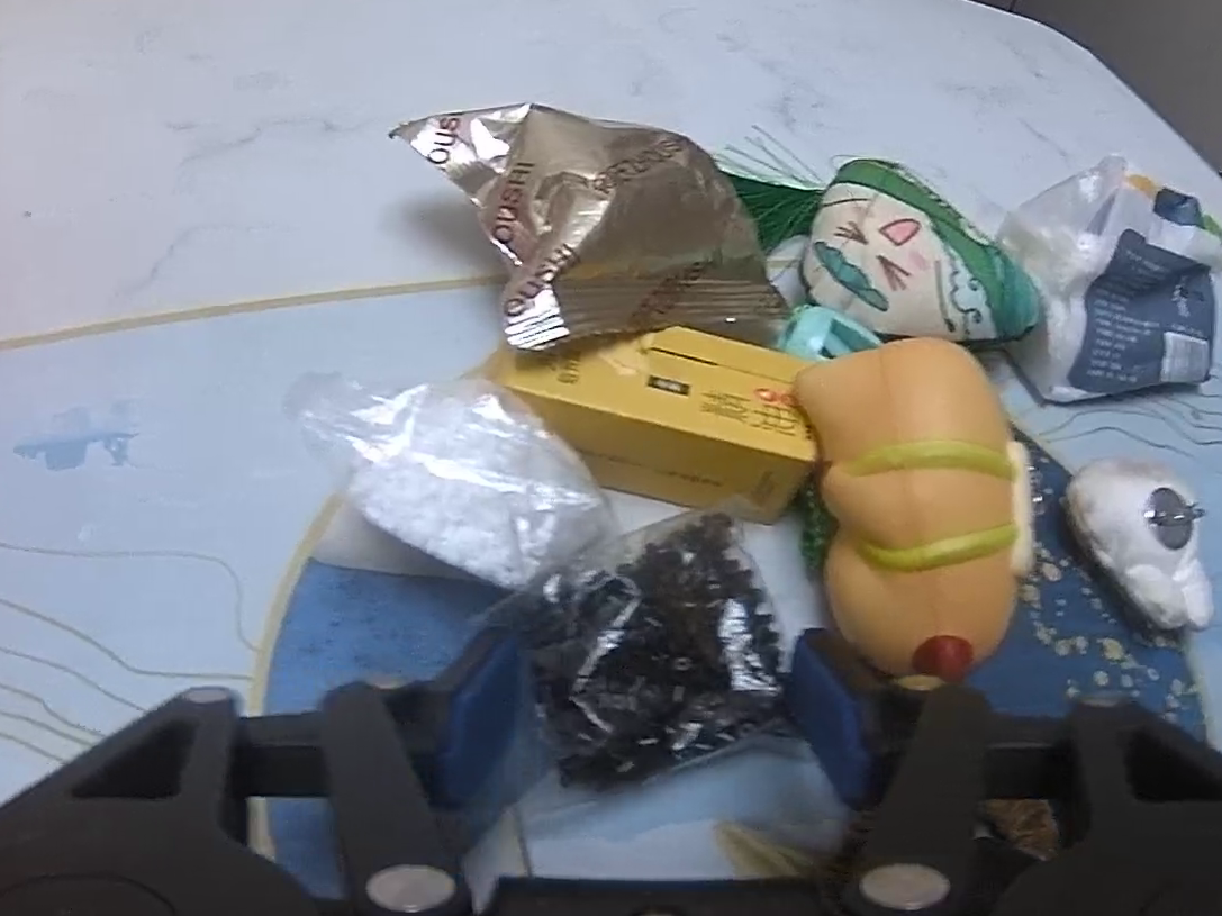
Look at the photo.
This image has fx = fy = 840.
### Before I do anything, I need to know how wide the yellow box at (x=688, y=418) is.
0.039 meters

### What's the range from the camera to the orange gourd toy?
0.165 meters

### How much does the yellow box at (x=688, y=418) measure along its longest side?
0.077 meters

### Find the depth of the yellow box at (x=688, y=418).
0.184 meters

